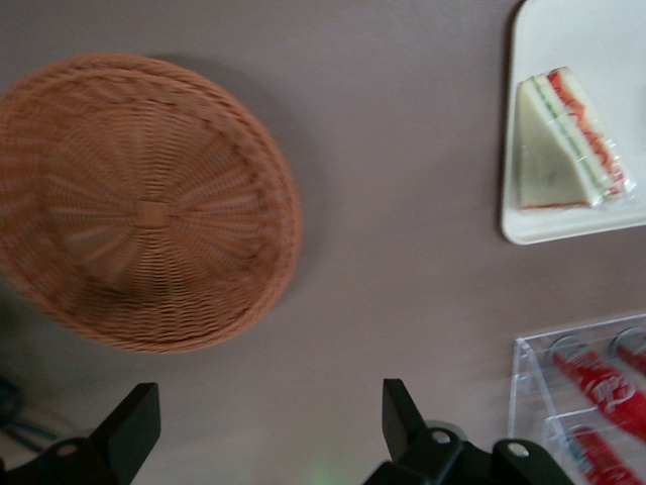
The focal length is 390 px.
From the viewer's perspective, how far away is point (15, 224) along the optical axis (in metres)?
0.37

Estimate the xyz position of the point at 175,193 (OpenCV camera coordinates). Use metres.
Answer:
(-0.153, -0.055, 0.396)

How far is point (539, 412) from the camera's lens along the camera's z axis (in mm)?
606

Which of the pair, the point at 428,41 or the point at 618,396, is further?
the point at 618,396

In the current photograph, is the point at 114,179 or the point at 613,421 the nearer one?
the point at 114,179

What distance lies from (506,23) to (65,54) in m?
0.41

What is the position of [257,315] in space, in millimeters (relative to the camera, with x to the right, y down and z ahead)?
(-71, 72, 412)

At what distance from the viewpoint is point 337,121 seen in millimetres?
399

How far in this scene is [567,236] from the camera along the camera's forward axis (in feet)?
1.58

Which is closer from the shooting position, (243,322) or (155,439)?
(155,439)

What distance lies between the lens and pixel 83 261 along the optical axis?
1.357ft

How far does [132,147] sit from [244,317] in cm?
20.1

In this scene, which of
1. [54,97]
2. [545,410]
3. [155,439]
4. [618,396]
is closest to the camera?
[155,439]

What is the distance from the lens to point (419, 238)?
0.46m

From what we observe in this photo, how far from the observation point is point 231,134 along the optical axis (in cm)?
36.1

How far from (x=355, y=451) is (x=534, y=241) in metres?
0.40

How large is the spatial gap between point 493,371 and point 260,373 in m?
0.33

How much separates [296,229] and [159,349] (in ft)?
0.66

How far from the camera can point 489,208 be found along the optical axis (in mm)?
458

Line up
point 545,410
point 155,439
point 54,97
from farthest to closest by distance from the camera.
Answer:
point 545,410 > point 54,97 > point 155,439

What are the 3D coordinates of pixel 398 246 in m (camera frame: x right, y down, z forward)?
(0.086, -0.002, 0.464)

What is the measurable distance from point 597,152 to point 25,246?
547 millimetres

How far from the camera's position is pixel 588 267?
0.51 metres
